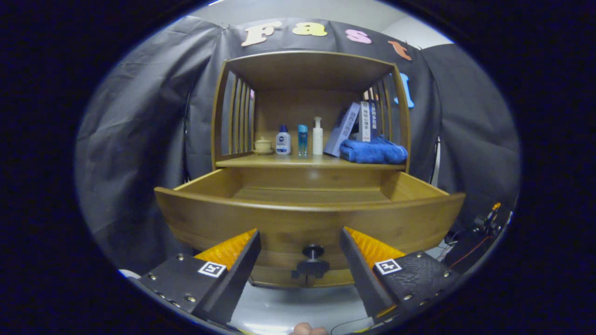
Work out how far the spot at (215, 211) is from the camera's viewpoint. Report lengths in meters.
0.160 meters
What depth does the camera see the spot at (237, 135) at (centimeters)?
50.0 centimeters
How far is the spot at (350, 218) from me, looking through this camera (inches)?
6.0 inches
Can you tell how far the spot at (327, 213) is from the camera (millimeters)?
151 millimeters
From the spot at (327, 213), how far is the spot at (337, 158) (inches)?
14.1 inches
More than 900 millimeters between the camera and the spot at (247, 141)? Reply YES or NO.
NO
